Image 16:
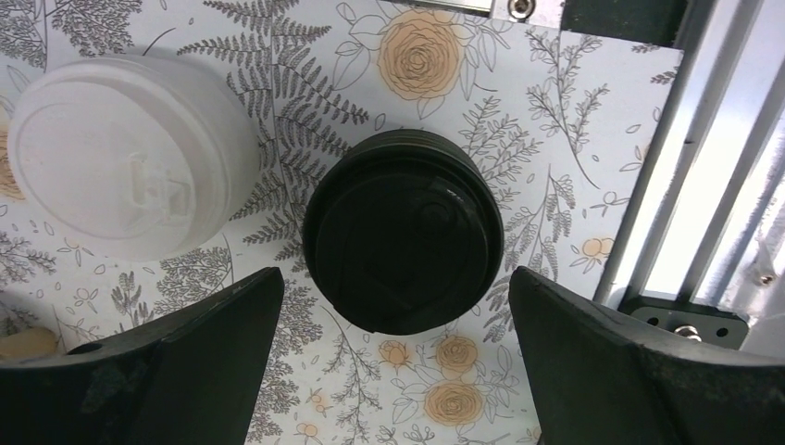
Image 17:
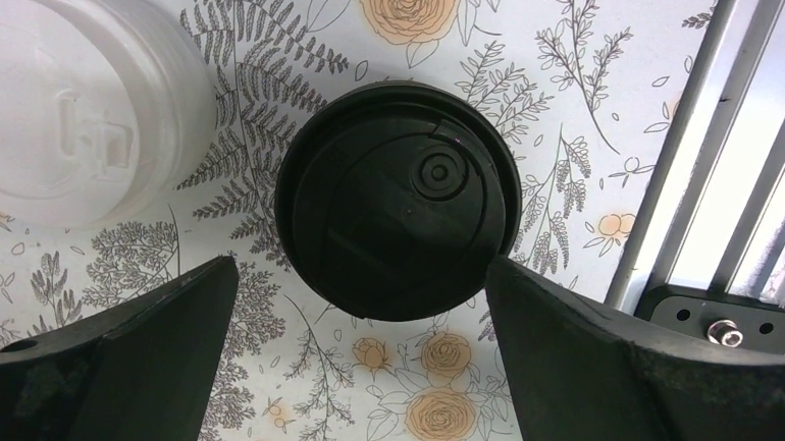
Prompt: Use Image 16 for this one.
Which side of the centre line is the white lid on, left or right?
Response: left

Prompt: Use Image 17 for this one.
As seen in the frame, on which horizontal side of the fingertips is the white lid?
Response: left

